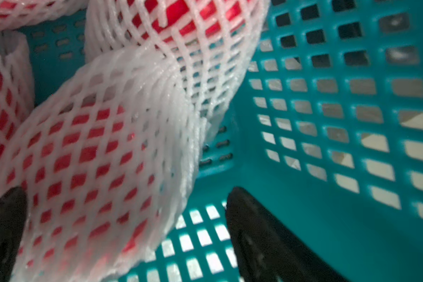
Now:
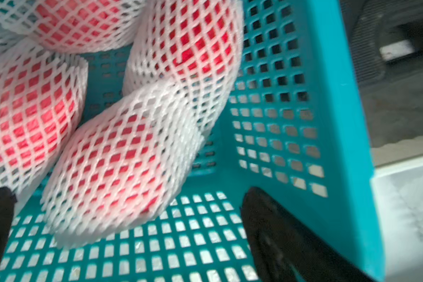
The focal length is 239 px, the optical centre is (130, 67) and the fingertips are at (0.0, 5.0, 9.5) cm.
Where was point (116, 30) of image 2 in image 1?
out of view
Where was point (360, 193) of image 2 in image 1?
out of view
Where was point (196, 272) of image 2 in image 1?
out of view
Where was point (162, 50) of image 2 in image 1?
[132, 8]
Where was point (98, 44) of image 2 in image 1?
[34, 11]
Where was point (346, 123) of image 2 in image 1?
out of view
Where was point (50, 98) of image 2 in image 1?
out of view
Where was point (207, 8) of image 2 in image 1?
out of view
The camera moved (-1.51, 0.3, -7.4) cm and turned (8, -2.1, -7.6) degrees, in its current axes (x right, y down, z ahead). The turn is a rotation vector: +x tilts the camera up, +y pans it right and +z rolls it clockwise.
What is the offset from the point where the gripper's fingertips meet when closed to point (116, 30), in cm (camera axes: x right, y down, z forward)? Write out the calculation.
Match in image 1: out of view, so can't triangulate
Depth by eye ≈ 19.1 cm
Right of the camera ≈ -1.1 cm
Down from the camera ≈ -2.8 cm
Offset = (right, down, depth) − fingertips = (-1.1, -2.8, 19.1) − (0.0, 5.0, 9.5) = (-1.1, -7.8, 9.6) cm
Between the fingers? no
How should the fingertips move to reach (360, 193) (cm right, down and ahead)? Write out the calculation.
Match in image 1: out of view, so can't triangulate
Depth by eye ≈ 12.7 cm
Right of the camera ≈ 12.2 cm
Down from the camera ≈ 6.3 cm
Offset = (right, down, depth) − fingertips = (12.2, 6.3, 12.7) − (0.0, 5.0, 9.5) = (12.2, 1.3, 3.2) cm
Between the fingers? no
